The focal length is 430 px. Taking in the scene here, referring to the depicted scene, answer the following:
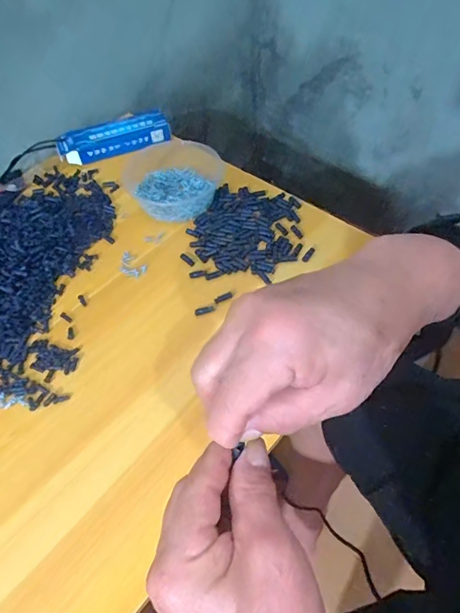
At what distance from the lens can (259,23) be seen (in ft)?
2.884

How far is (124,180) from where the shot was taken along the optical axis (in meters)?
0.661

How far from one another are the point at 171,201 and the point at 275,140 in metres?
0.542

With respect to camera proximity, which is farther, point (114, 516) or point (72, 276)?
point (72, 276)

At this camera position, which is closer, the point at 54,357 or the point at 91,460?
the point at 91,460

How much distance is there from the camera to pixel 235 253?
0.576 metres

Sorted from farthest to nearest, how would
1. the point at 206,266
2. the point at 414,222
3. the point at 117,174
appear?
the point at 414,222 > the point at 117,174 > the point at 206,266

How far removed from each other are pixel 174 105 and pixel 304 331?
921 millimetres

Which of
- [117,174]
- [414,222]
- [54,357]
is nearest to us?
[54,357]

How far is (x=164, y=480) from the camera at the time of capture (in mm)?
434

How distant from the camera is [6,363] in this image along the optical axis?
50.1 centimetres

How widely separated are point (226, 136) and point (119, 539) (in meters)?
0.924

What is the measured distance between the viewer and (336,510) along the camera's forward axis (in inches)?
34.74

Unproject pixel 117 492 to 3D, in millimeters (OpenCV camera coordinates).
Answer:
(-108, 180, 418)

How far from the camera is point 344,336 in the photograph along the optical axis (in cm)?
19.6

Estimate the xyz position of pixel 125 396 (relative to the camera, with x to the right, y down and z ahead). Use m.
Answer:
(-0.116, 0.100, 0.481)

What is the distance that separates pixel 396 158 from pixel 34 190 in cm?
70.2

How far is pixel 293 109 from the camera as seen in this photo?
991mm

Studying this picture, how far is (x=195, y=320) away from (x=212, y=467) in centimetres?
30.5

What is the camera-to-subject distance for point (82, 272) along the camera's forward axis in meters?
0.574

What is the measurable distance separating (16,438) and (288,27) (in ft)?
2.856

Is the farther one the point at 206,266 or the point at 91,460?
the point at 206,266

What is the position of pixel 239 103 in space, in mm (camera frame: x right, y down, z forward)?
(22, -476, 1013)
